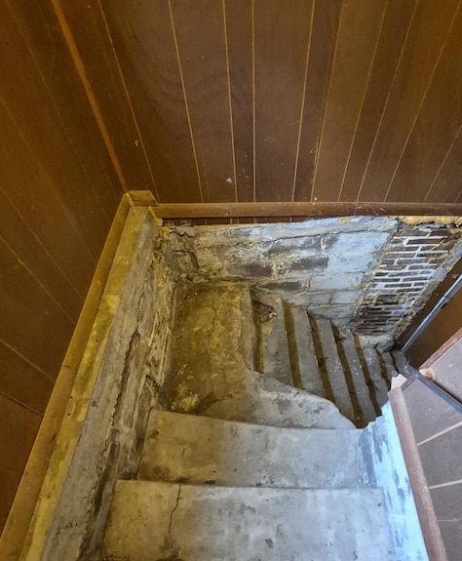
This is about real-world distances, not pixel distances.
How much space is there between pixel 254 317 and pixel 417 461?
1770 millimetres

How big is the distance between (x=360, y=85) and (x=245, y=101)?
0.47 meters

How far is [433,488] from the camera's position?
1129 mm

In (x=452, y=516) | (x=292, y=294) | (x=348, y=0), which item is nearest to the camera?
(x=452, y=516)

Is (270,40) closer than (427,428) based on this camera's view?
No

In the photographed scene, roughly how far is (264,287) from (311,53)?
1.71 m

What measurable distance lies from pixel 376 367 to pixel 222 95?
9.19ft

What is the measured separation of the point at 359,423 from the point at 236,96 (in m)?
2.43

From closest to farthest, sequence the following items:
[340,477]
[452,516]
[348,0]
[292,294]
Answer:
[452,516] → [348,0] → [340,477] → [292,294]

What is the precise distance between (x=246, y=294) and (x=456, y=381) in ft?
6.21

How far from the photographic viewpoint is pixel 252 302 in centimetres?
293

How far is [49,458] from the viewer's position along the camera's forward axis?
1.20 metres

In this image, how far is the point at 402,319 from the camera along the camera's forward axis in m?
3.27

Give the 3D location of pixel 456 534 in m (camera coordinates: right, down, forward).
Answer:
(0.65, 0.73, 0.99)

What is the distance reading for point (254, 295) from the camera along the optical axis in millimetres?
2933

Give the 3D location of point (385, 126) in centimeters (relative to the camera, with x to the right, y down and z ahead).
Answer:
(69, -68, 167)

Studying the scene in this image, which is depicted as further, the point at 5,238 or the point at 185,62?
the point at 185,62

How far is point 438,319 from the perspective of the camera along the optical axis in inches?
121

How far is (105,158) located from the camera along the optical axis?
1.76 metres

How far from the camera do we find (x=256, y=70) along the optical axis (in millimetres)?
1488

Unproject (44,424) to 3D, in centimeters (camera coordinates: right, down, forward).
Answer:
(-60, 47, 122)

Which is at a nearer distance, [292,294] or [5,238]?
[5,238]

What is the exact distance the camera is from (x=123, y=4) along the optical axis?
1.34 meters
